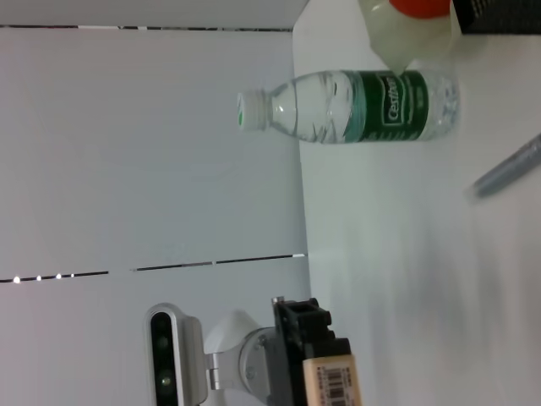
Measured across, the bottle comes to 6 cm.
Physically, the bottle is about 18 cm in length.
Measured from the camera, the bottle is 40 cm away.
